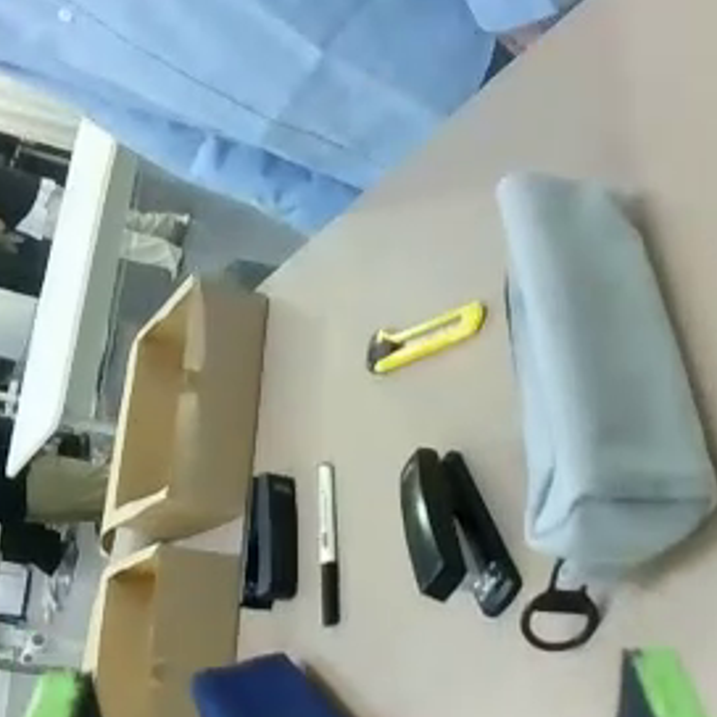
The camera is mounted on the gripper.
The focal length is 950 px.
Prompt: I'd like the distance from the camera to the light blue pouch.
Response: 41.5 cm

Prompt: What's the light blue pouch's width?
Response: 8.3 cm

